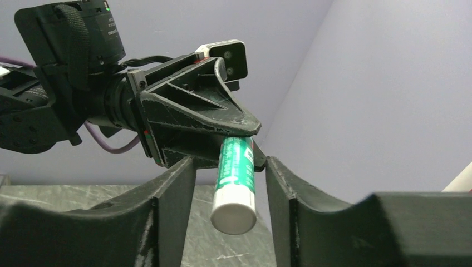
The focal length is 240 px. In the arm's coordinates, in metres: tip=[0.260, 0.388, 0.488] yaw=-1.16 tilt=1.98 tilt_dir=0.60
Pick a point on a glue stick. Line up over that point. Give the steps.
Glue stick: at (233, 212)
Spot straight below the gripper: (231, 162)
Offset right in the image ≈ 0.000 m
Offset up in the image ≈ -0.051 m
Image right, in the arm's axes = (cos(yaw), sin(yaw)) = (cos(-1.16), sin(-1.16)) = (0.399, -0.917)
Image up, in the arm's axes = (-sin(yaw), cos(yaw)) = (0.917, 0.399)
Move = offset right × image right + offset up × image up = 0.000 × (0.399, -0.917) + (-0.051) × (0.917, 0.399) = (-0.047, -0.020) m
New position = tip + move = (0.260, 0.388) + (-0.047, -0.020) = (0.213, 0.368) m
Length of the move = √((-0.047)² + (-0.020)²) = 0.051 m
Lined up already (within 0.02 m)? 0.051 ≥ 0.02, so no
